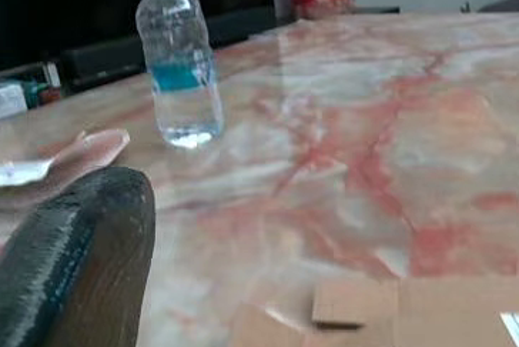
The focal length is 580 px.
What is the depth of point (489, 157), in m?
0.37
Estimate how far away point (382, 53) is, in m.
0.70
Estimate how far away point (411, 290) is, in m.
0.24
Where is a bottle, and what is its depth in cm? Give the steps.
Position in the image: (168, 14)
Opposite edges: (146, 57), (209, 44)
Apparent size = sqrt((209 - 146)^2 + (57 - 44)^2) = 64 px
Actual size ≈ 4.8 cm
Depth = focal length * actual size / apparent size = 580 * 4.8 / 64 = 43.5 cm
